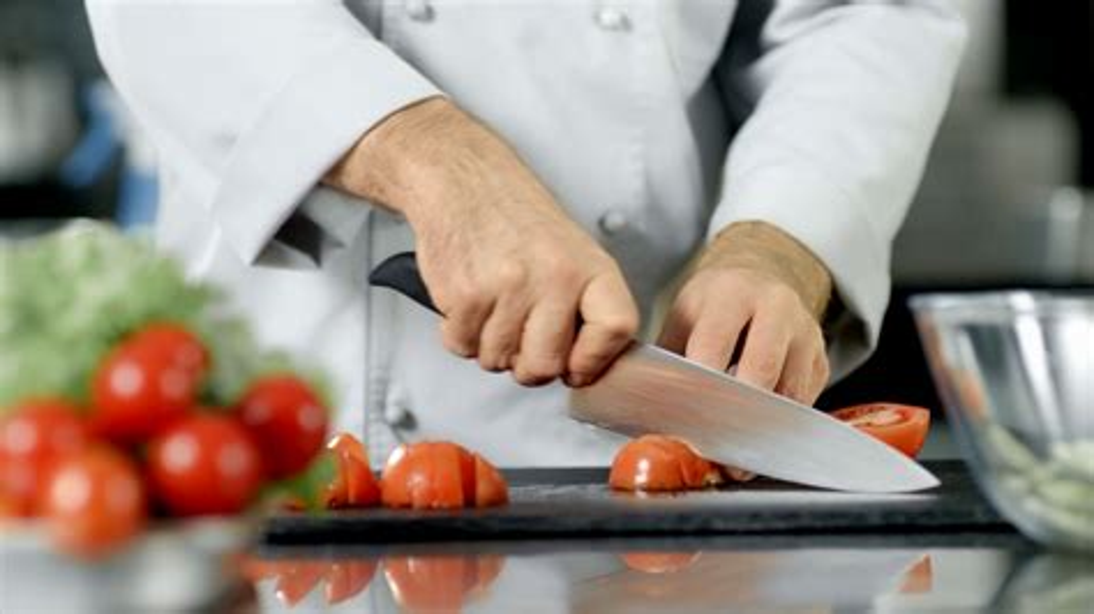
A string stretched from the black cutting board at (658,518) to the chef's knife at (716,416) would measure 0.13 m.
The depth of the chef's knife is 1.83 m.
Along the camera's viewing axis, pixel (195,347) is 1.32 m out.
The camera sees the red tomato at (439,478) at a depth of 1.79 m.
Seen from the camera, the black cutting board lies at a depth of 1.72 m.
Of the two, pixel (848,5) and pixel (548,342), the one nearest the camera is pixel (548,342).
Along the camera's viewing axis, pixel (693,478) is 1.87 m out.
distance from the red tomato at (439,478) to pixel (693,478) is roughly 0.16 m
